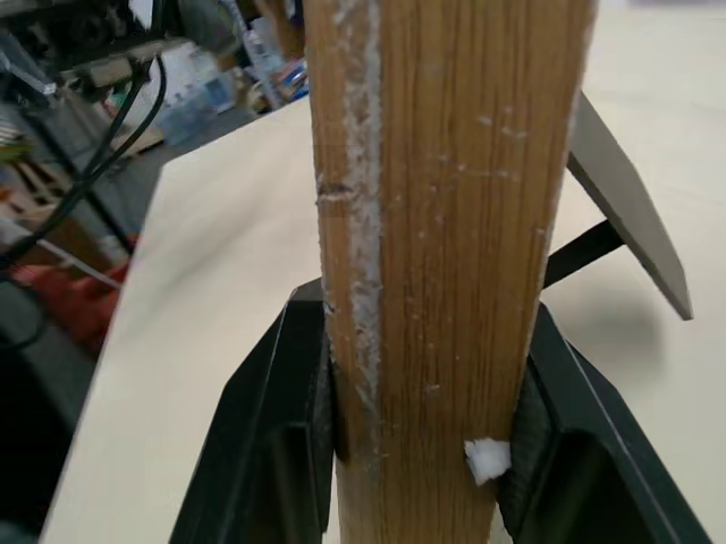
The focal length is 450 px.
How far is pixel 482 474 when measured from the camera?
0.066m

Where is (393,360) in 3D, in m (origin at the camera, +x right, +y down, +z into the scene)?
(0.005, 0.012, 0.060)

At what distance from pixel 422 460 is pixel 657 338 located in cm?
12.3

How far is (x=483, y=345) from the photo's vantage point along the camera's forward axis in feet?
0.197

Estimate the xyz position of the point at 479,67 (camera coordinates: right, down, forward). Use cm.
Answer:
(1.4, -2.4, 5.2)

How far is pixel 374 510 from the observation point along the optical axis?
72 millimetres

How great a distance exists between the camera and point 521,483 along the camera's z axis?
0.207 feet

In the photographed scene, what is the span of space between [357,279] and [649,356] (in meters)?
0.134

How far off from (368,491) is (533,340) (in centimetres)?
3.5

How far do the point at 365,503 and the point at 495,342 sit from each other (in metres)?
0.035

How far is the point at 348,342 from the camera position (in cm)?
6.1

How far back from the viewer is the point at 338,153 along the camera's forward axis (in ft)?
0.181

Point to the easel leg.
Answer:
(630,215)

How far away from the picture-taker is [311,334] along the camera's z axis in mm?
68

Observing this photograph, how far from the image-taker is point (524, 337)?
0.061 m
